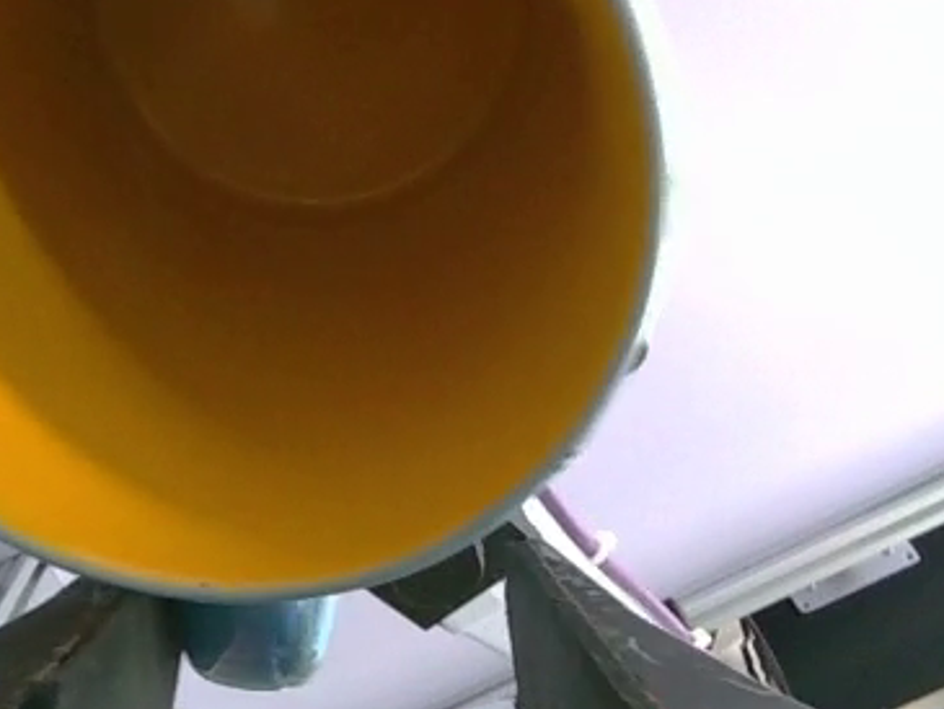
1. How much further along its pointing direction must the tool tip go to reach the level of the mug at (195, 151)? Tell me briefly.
The mug at (195, 151) is 4.7 cm ahead.
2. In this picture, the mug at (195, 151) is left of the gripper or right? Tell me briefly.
Left for the mug at (195, 151).
